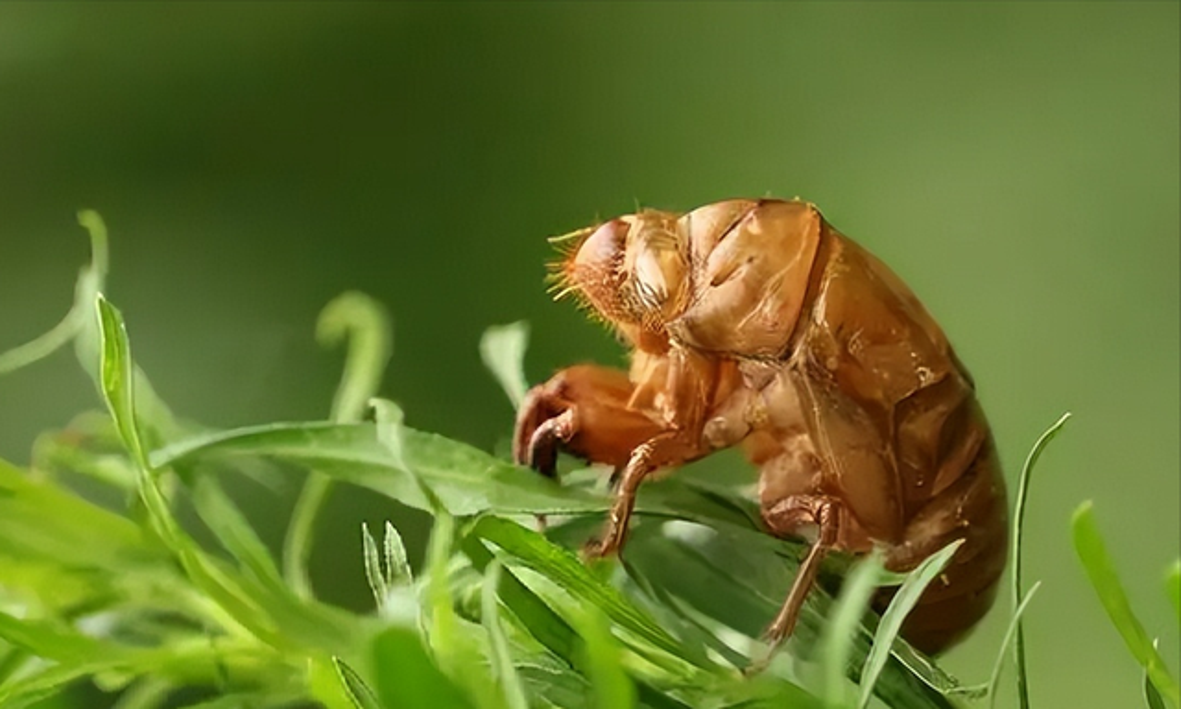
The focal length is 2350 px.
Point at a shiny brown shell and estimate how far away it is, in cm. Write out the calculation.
Location: (781, 396)
Edge pixels: (567, 252), (1006, 540)
Span in pixels = √((1006 − 567)² + (540 − 252)²) = 525 px
Actual span ≈ 2.5 cm
Distance = focal length × actual span / span in pixels = 2350 × 2.5 / 525 = 11.2 cm
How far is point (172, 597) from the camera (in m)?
0.10
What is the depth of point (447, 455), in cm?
9.5
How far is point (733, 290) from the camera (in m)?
0.11
